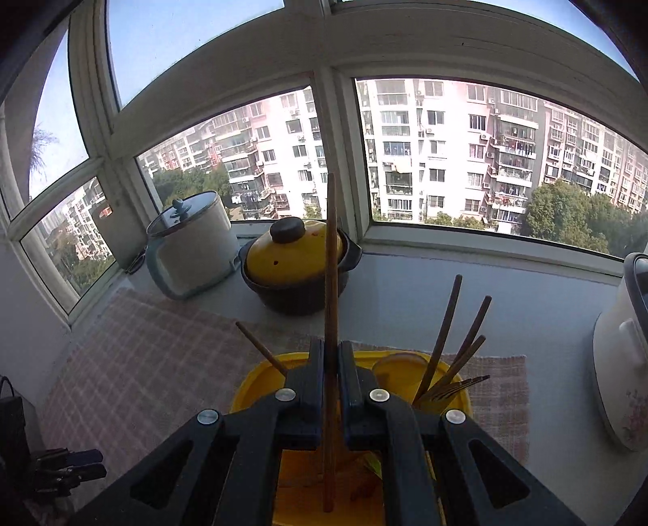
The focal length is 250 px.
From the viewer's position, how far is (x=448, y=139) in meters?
0.325

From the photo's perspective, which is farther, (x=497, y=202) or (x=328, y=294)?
(x=497, y=202)

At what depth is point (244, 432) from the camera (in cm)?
6.2

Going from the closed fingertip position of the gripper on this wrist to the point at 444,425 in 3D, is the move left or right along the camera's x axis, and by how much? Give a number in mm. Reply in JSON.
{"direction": "right", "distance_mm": 37}

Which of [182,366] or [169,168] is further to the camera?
[169,168]

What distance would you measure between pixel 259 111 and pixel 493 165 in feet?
1.444

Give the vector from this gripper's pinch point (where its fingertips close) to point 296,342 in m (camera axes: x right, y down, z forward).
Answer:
(-0.043, 0.048, 0.206)

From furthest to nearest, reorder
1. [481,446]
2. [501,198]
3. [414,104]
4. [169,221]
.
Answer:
[169,221] → [501,198] → [414,104] → [481,446]

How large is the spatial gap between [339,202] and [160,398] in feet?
1.474

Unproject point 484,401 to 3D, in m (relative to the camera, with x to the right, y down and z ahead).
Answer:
(0.181, 0.138, 0.220)

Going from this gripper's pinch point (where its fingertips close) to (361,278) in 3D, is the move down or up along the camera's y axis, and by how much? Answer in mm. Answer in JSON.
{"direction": "up", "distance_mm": 42}

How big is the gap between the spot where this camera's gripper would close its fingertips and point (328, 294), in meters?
0.030

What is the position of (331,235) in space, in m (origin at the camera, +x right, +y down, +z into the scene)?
(0.003, -0.026, 0.139)

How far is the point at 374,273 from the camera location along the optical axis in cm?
42.1

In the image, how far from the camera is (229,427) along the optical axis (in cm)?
6.7

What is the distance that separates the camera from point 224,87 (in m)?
0.310

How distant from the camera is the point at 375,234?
0.475 m

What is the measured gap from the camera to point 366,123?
0.353 metres

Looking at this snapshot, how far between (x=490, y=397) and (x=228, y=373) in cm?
34.1

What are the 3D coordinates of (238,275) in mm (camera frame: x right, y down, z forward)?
(-178, -13, 483)

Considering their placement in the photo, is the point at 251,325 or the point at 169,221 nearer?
the point at 251,325

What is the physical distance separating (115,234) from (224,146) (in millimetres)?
492

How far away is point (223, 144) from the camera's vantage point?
0.460m

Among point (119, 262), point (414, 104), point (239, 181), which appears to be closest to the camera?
point (414, 104)

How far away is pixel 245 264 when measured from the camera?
0.370 metres

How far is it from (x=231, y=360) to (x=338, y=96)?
16.77 inches

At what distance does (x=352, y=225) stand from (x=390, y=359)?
348 millimetres
